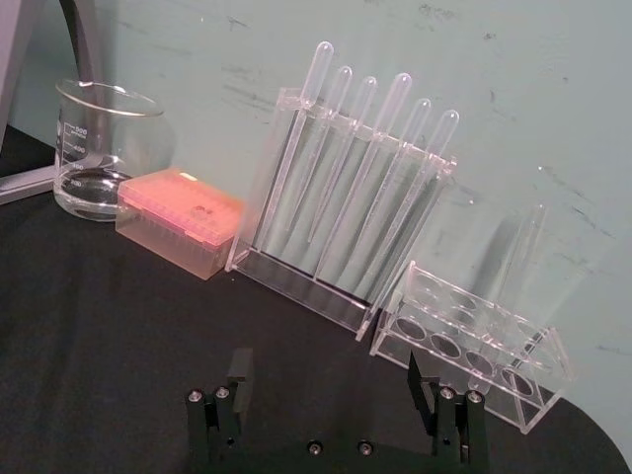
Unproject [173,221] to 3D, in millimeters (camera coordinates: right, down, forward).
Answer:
(-131, -15, 362)

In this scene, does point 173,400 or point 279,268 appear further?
point 279,268

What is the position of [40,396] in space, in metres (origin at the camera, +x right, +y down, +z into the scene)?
(-0.161, 0.094, 0.227)

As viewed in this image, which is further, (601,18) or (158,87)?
(158,87)

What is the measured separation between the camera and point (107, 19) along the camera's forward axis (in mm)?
415

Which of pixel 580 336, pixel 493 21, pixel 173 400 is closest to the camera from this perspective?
pixel 173 400

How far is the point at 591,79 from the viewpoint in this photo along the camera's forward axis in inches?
12.12

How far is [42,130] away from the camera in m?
0.490

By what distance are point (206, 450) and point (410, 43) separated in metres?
0.340

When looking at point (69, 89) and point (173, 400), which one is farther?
point (69, 89)

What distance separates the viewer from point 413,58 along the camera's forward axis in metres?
0.340

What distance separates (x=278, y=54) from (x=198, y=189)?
0.159 meters

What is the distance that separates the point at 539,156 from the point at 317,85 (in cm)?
21.0

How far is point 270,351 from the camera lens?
32.4 centimetres

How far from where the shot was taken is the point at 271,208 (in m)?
0.428

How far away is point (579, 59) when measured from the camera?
1.003 ft

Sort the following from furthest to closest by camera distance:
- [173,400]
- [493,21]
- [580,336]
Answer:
[580,336] → [493,21] → [173,400]

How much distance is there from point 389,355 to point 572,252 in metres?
0.196

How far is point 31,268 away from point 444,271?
37.4 centimetres

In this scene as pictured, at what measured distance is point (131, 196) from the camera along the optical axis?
0.367 metres

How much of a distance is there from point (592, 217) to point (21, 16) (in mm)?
509

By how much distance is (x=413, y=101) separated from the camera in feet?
1.157

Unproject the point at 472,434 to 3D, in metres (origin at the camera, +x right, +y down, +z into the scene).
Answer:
(0.052, 0.064, 0.125)
